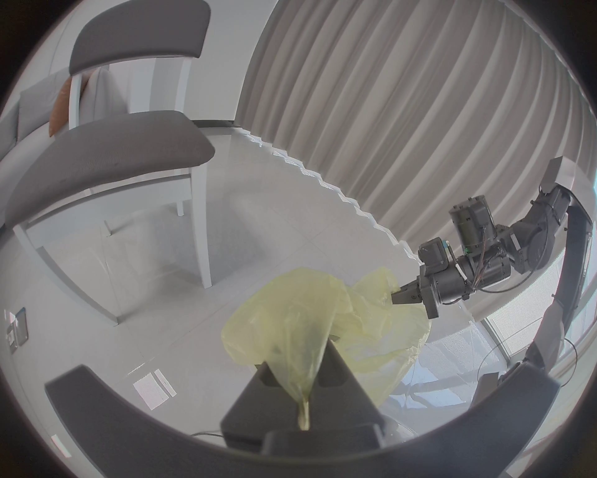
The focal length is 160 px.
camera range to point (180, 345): 0.349 m
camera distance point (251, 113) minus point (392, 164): 0.538 m
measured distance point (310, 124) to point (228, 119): 1.142 m
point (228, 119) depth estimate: 1.631 m
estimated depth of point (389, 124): 0.901 m
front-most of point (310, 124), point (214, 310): point (214, 310)
